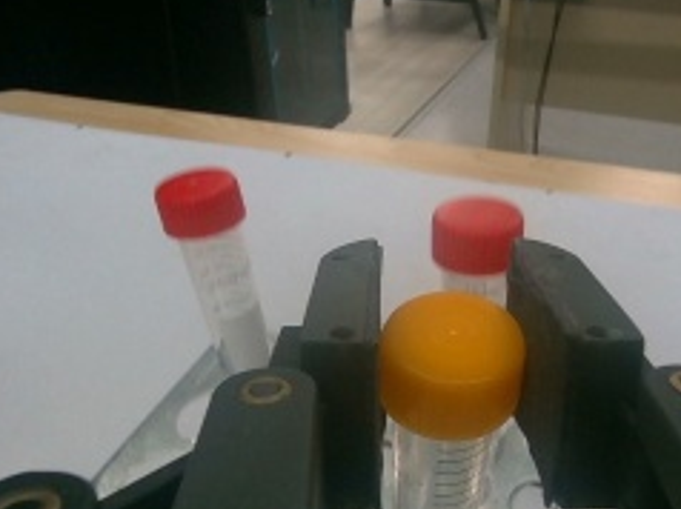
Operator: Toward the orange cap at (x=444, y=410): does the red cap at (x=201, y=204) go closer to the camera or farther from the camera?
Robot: closer
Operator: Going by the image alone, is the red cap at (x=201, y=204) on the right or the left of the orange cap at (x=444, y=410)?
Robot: left
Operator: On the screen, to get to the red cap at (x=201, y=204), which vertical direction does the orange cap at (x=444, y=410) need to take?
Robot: up
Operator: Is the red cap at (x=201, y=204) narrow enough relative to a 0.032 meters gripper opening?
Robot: yes
